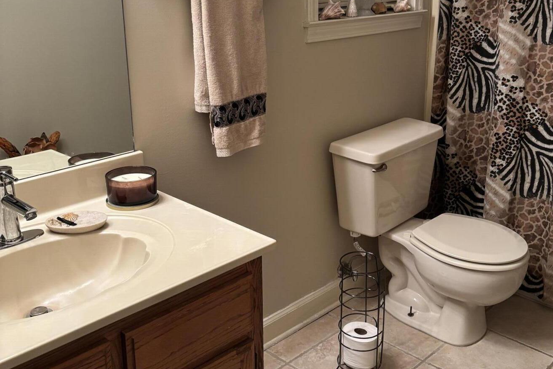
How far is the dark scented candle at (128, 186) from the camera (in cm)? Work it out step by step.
Opposite edges: (106, 186), (157, 186)
True span ≈ 13.3 cm
Apparent span = 157 − 106 = 51 px
Focal length ≈ 630 px
Depth = focal length × true span / apparent span = 630 × 13.3 / 51 = 164.3 cm
